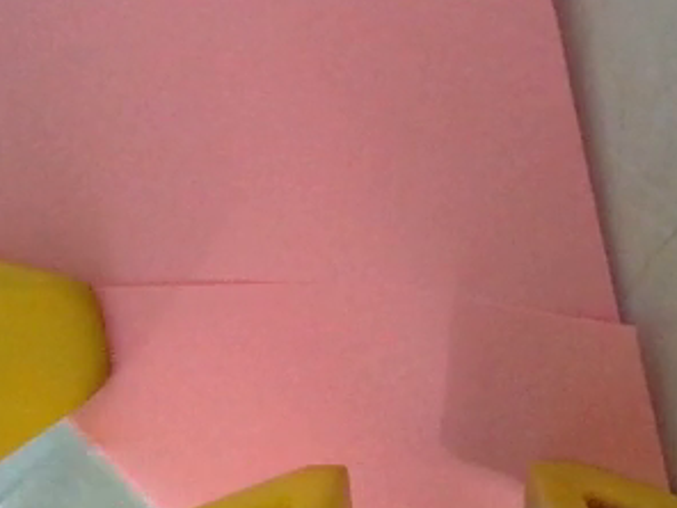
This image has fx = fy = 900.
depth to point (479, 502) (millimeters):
98
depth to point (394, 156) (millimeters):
92
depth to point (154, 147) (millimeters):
115
